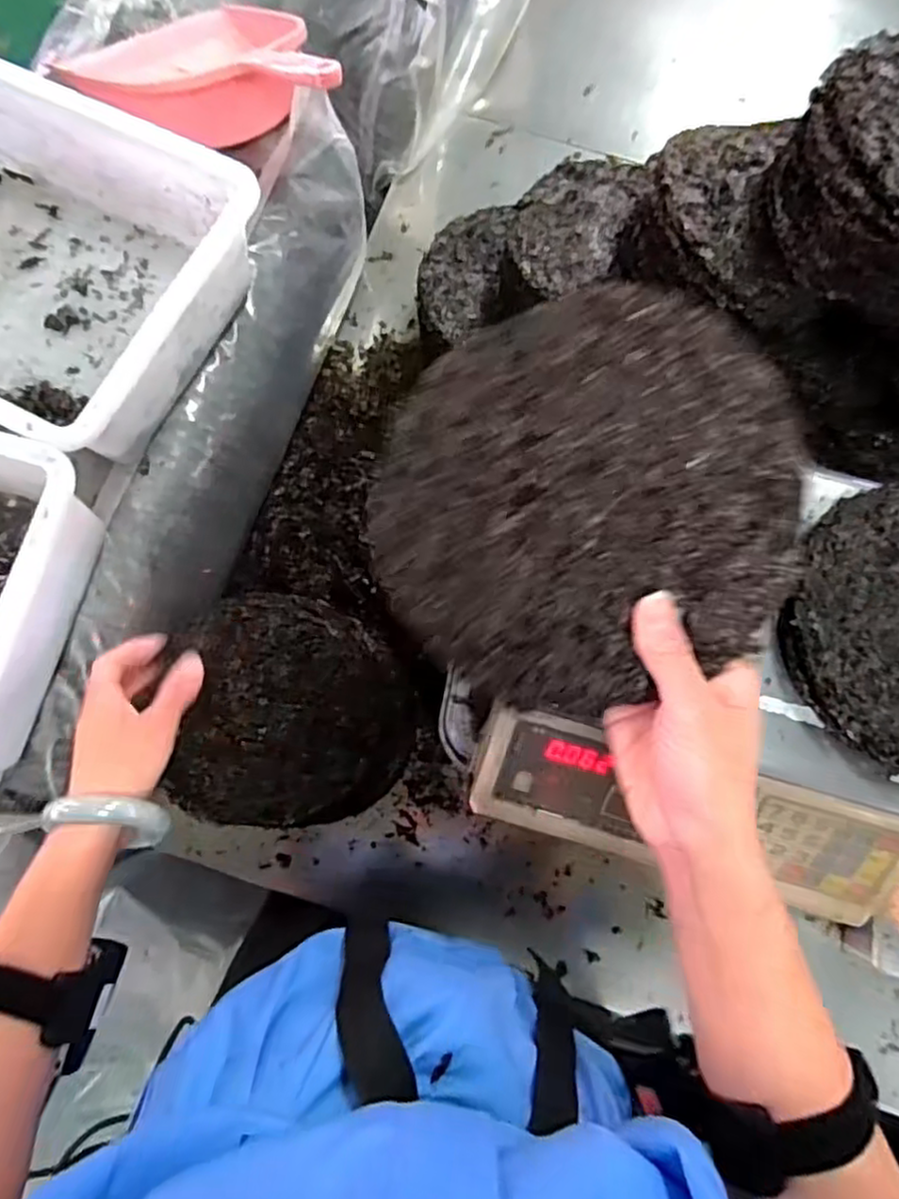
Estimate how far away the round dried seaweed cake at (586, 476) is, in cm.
33.6
